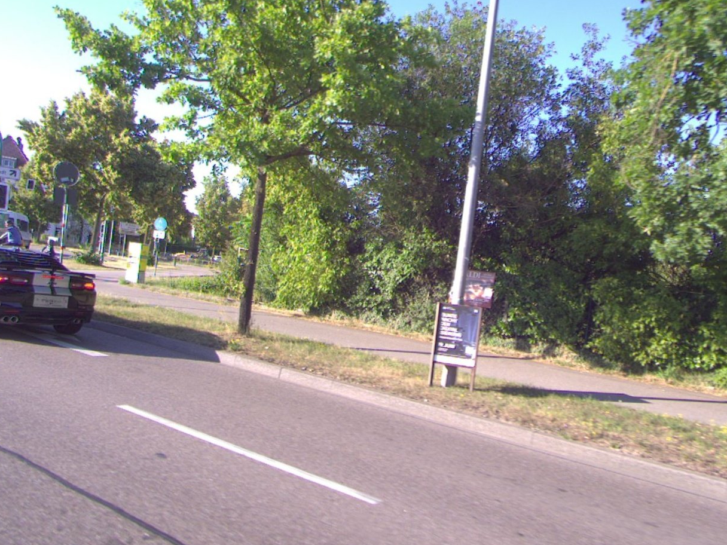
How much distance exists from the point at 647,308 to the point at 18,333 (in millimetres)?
11387

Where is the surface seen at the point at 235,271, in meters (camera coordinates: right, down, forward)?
(-4.71, -0.04, 22.65)

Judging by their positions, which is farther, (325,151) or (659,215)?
(325,151)

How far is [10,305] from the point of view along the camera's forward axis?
29.0 feet

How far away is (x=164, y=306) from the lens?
16.4m

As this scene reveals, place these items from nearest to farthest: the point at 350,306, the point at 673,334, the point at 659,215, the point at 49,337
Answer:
the point at 659,215 < the point at 49,337 < the point at 673,334 < the point at 350,306

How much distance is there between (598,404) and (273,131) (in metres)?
6.88

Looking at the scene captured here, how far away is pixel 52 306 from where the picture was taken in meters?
9.10

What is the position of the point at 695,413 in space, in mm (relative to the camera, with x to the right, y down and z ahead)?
(5158, 2115, 8697)

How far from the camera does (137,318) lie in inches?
506

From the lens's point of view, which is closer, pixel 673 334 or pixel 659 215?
pixel 659 215

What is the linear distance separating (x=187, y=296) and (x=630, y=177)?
1524 centimetres

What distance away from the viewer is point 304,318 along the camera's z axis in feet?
55.7

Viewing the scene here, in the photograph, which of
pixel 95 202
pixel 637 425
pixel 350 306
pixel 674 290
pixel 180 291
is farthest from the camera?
pixel 95 202

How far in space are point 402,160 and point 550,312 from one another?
15.2ft

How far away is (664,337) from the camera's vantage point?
11212mm

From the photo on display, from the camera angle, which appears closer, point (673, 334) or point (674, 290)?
point (673, 334)

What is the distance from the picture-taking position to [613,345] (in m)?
11.9

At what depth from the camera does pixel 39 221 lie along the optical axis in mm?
74362

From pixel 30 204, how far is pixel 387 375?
75919mm

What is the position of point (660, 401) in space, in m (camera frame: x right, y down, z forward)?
(5.00, 2.09, 9.46)

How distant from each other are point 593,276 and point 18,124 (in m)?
30.3

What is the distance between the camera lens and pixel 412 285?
15.9 meters
